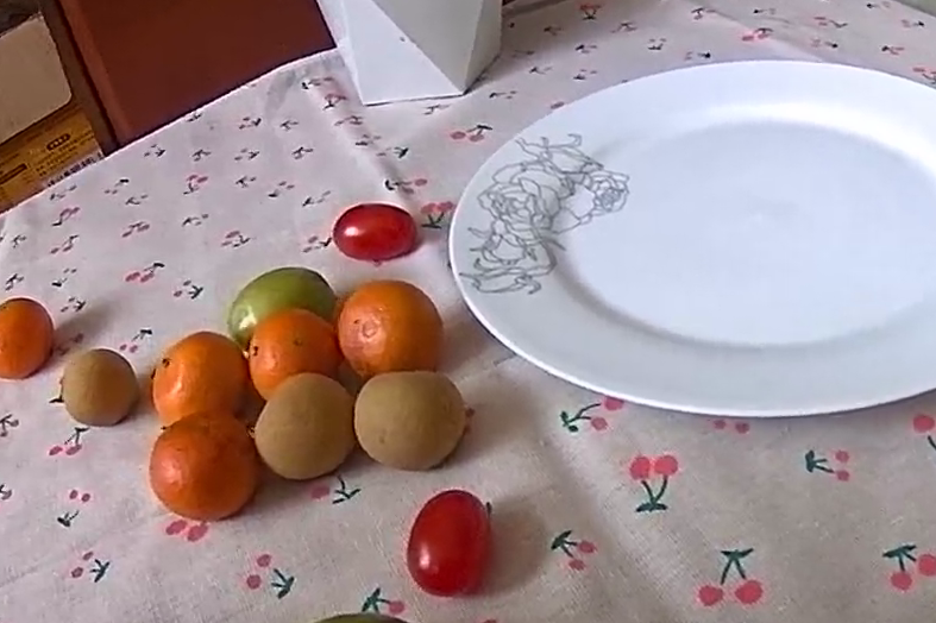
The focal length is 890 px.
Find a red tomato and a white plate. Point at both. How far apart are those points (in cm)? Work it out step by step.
Red tomato: at (451, 540), depth ≈ 20.2 cm
White plate: at (754, 239), depth ≈ 27.7 cm
Gap in the image plane ≈ 12.3 cm
Depth gap = 27.7 − 20.2 = 7.5 cm
Total distance = √(gap in the image plane² + depth gap²) = √(12.3² + 7.5²) = 14.4 cm
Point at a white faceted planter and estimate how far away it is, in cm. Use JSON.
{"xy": [410, 14], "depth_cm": 36.7}
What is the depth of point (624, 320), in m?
0.255
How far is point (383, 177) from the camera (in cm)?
34.4
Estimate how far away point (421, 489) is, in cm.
23.1
